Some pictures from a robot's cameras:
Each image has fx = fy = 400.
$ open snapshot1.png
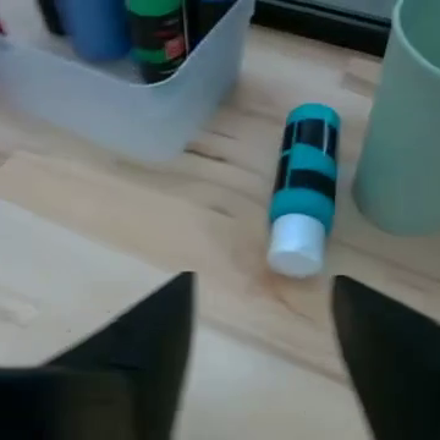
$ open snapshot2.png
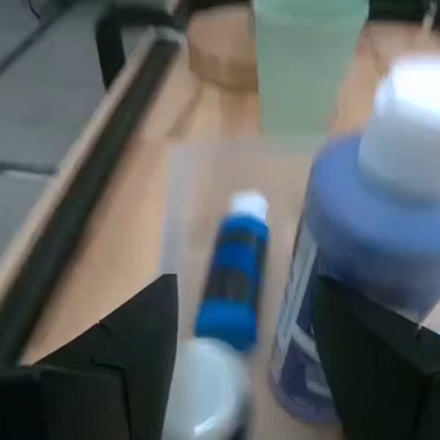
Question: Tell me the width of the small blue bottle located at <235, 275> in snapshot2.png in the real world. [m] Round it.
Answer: 0.03 m

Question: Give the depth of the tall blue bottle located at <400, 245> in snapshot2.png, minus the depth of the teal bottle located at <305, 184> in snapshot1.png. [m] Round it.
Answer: -0.11 m

